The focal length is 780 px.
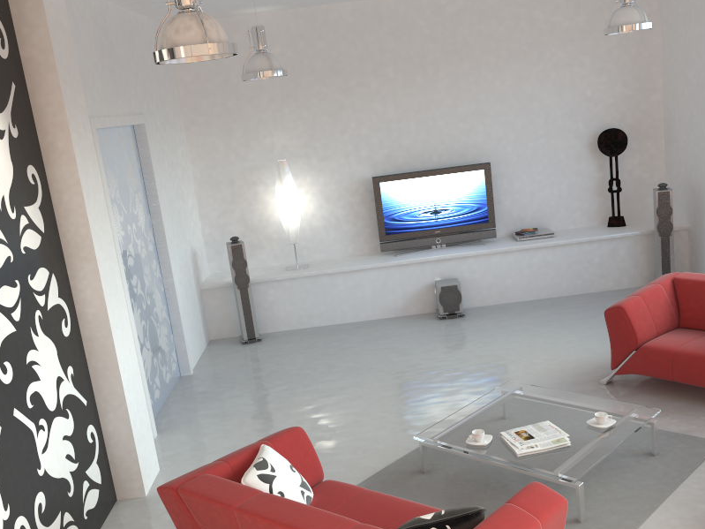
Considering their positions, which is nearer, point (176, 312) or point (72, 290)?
point (72, 290)

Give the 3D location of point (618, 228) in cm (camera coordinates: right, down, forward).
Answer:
(306, -42, 898)

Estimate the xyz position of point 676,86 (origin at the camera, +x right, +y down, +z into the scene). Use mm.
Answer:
(3557, -1946, 8617)

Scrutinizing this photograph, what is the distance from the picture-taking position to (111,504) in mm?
5215

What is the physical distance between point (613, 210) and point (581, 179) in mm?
517

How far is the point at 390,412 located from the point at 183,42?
144 inches

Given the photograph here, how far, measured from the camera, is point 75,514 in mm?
4614

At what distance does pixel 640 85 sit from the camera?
8.99 metres

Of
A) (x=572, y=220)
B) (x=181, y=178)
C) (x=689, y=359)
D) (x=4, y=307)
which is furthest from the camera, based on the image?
(x=572, y=220)

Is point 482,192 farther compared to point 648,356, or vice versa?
point 482,192

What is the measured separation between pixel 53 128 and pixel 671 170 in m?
6.90

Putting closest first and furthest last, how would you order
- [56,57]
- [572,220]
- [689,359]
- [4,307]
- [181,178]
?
[4,307] < [56,57] < [689,359] < [181,178] < [572,220]

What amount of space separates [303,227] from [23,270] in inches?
201

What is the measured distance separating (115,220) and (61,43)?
1.82 metres

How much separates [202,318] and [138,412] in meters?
3.32

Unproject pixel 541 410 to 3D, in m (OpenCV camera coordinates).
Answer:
(1.26, 0.97, 5.18)

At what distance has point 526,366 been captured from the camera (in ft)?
22.5

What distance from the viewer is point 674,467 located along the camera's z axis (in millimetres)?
4778

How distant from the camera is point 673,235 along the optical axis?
873cm

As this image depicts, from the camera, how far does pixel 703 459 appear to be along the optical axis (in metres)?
4.82

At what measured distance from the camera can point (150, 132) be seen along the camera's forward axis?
7.52 meters

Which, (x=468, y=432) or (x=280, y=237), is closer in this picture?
(x=468, y=432)

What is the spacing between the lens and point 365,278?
8.82 m
